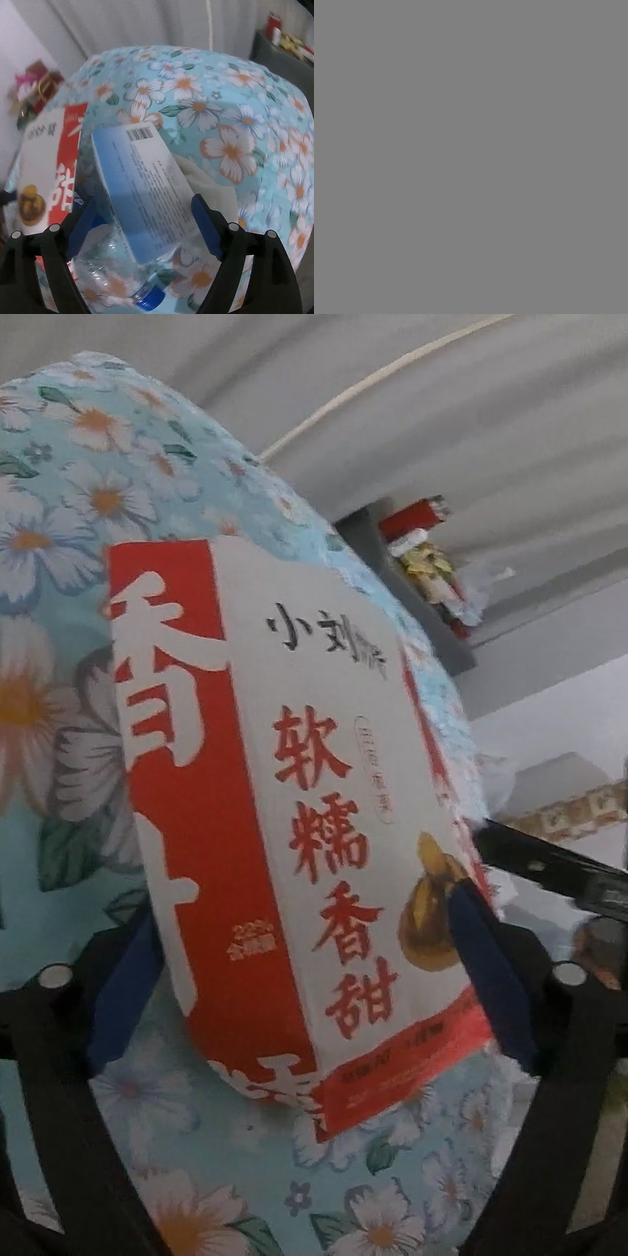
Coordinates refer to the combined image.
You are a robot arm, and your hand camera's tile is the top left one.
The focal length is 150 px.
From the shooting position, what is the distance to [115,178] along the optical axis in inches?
4.22

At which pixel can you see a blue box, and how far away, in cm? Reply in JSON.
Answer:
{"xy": [144, 183], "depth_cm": 11.0}

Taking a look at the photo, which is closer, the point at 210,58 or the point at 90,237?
the point at 90,237

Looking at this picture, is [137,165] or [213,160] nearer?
[137,165]

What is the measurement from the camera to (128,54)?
0.304 metres

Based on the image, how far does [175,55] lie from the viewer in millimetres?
262

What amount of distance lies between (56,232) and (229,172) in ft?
0.560

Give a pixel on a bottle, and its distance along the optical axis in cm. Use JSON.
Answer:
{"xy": [115, 273], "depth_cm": 13.2}

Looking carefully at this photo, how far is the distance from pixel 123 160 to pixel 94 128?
0.135 metres

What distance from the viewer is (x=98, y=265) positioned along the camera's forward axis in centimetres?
13.8

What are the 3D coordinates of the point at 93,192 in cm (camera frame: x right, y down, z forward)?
(-8.3, 4.7, 17.7)

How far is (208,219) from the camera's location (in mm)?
76

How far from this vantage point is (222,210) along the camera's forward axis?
0.447ft

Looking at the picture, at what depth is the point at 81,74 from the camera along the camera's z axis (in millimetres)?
315

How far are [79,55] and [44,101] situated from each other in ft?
1.644

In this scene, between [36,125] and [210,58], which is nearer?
[36,125]

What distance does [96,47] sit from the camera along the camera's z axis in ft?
3.008

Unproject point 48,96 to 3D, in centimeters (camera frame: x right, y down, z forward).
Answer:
(-81.7, -47.3, 84.3)

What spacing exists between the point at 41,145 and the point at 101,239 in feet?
0.456
